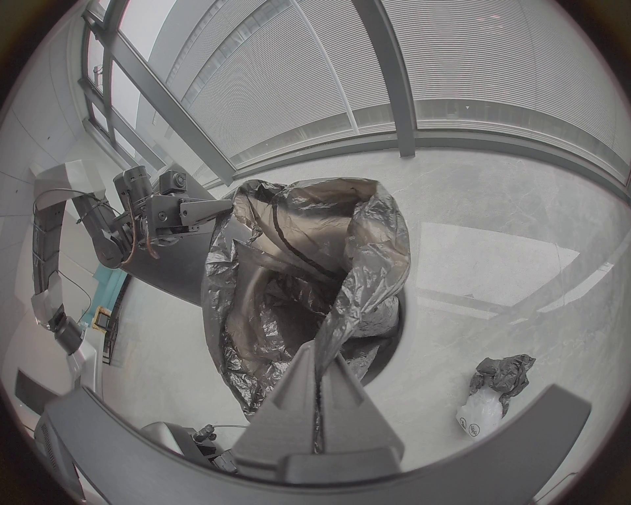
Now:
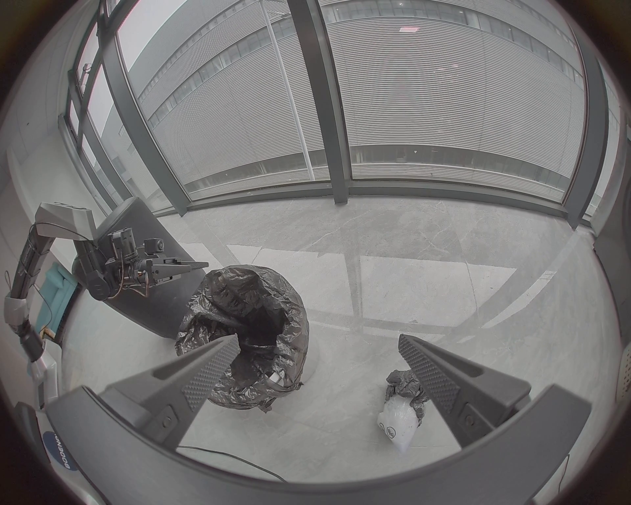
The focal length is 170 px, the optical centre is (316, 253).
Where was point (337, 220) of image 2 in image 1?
[406, 175]
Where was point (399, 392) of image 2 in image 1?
[492, 385]
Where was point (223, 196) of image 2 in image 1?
[270, 160]
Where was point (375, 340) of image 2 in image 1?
[462, 320]
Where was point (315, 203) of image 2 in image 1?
[377, 158]
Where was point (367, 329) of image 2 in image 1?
[454, 306]
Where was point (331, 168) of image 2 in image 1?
[395, 114]
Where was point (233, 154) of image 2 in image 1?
[276, 113]
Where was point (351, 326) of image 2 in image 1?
[435, 301]
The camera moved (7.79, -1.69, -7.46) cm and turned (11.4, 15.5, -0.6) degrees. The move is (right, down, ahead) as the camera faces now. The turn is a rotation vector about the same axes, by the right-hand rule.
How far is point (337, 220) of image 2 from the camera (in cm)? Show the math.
Match in image 1: (406, 175)
Lens distortion: too large to triangulate
Depth ≈ 74.5 cm
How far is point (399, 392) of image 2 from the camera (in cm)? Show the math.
Match in image 1: (492, 385)
Lens distortion: too large to triangulate
Depth ≈ 24.5 cm
